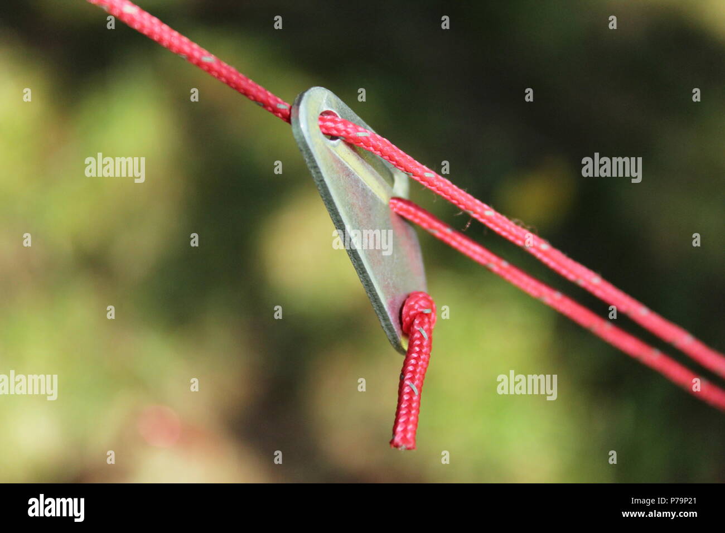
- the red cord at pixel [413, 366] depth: 13 cm
